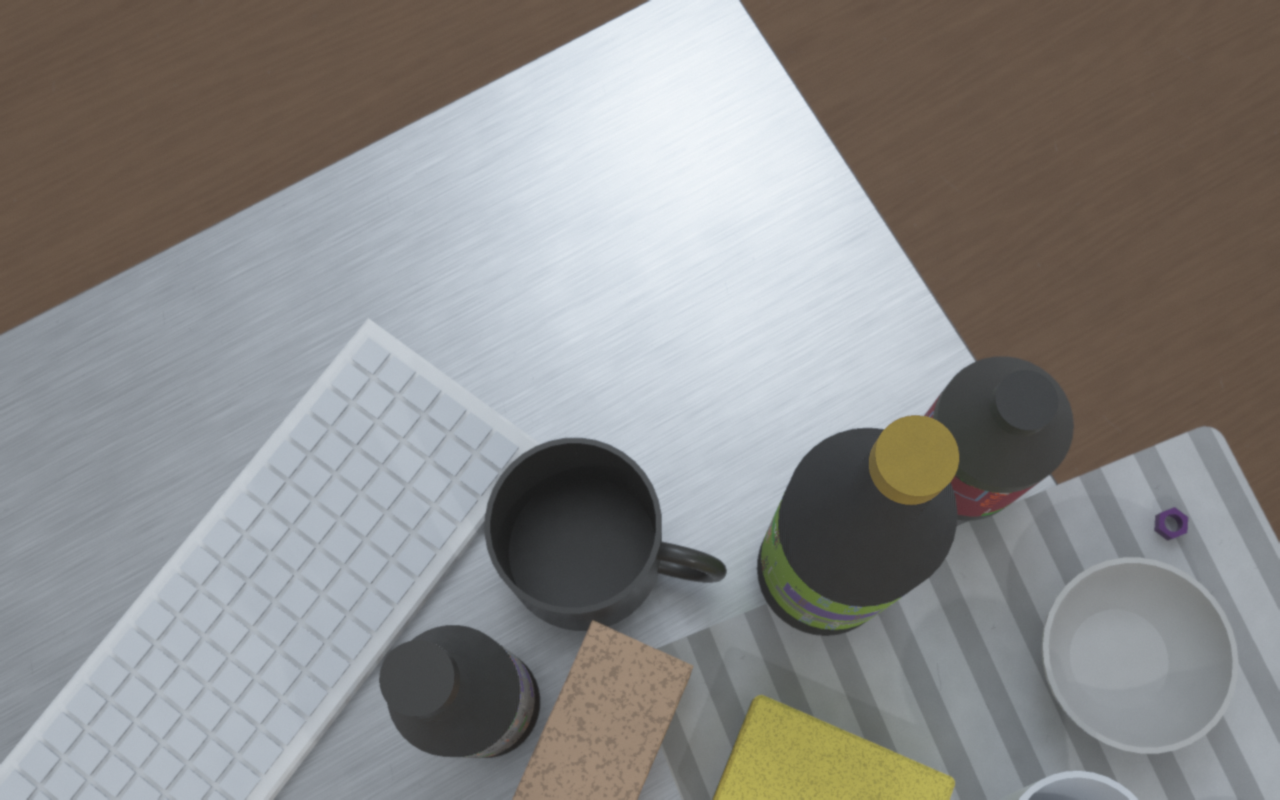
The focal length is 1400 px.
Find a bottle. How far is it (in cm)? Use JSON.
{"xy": [1003, 431], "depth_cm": 68.5}
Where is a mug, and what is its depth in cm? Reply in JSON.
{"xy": [583, 534], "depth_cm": 79.7}
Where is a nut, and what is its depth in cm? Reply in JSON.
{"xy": [1179, 520], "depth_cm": 79.3}
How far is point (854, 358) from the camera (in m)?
0.826
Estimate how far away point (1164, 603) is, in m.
0.772
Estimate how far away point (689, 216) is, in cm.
85.0
